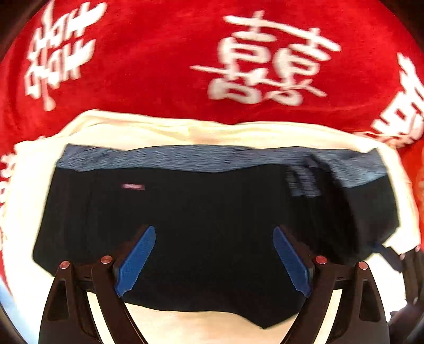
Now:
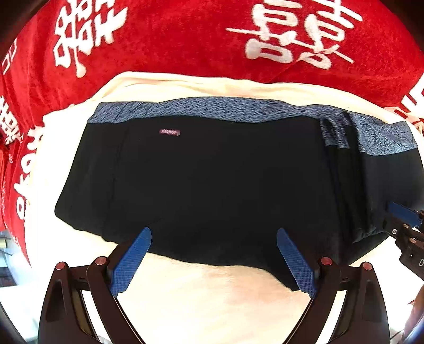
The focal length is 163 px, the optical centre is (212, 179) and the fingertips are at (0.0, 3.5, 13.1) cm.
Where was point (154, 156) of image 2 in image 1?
[119, 211]
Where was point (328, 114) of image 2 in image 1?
[295, 159]
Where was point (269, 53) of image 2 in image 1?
[235, 93]
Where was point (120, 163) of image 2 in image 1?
[87, 215]
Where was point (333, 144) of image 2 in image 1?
[299, 194]
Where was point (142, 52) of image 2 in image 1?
[108, 91]
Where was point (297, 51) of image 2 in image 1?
[265, 90]
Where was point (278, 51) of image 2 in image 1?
[244, 91]
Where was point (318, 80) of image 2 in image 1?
[288, 116]
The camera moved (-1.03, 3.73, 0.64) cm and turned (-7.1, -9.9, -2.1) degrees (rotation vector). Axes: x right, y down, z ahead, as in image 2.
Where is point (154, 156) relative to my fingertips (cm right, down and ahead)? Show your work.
In image 1: (119, 211)
Lens distortion: too large to triangulate
Depth ≈ 16.8 cm
Right of the camera ≈ -6.3 cm
Down from the camera ≈ -2.5 cm
Offset = (right, down, depth) − fingertips = (-6.3, -2.5, 16.8) − (0.0, 3.5, 13.1) = (-6.3, -6.0, 3.7) cm
Would the fingertips close on that exact spot? no
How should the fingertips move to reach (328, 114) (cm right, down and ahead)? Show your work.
In image 1: (295, 159)
Lens distortion: too large to triangulate
Depth ≈ 14.8 cm
Right of the camera ≈ 13.9 cm
Down from the camera ≈ -7.8 cm
Offset = (right, down, depth) − fingertips = (13.9, -7.8, 14.8) − (0.0, 3.5, 13.1) = (13.9, -11.3, 1.7) cm
Would the fingertips close on that exact spot? no
